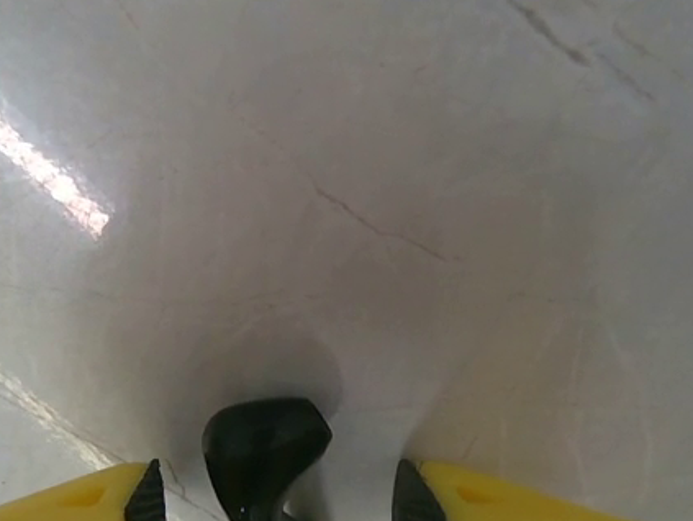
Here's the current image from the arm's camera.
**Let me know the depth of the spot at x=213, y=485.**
It's 0.082m away.

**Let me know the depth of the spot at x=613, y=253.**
It's 0.076m away.

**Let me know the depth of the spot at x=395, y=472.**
It's 0.092m away.

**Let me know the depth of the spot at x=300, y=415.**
It's 0.084m away.

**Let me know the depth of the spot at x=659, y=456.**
It's 0.089m away.

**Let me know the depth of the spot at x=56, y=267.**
It's 0.079m away.

